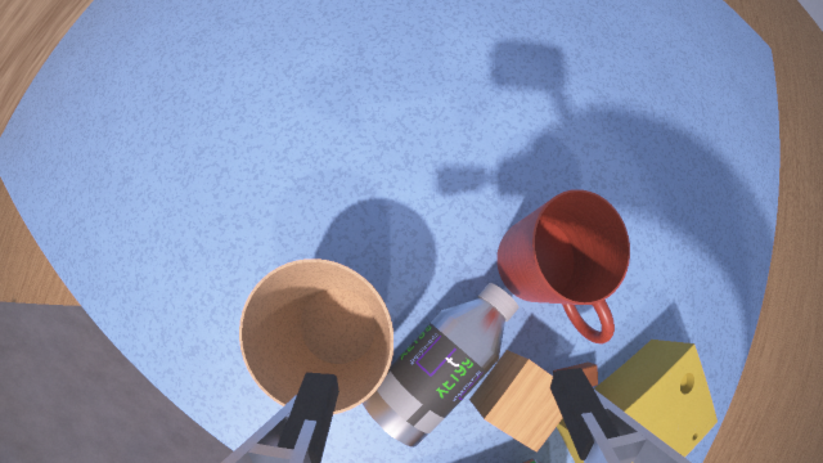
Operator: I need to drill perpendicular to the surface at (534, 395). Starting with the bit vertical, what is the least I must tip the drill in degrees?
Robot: 0 degrees
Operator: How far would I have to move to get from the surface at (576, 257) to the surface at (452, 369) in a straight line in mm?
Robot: 150 mm
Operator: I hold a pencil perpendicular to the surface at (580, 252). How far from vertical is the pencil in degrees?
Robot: 89 degrees
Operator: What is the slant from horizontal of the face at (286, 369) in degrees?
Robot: 83 degrees
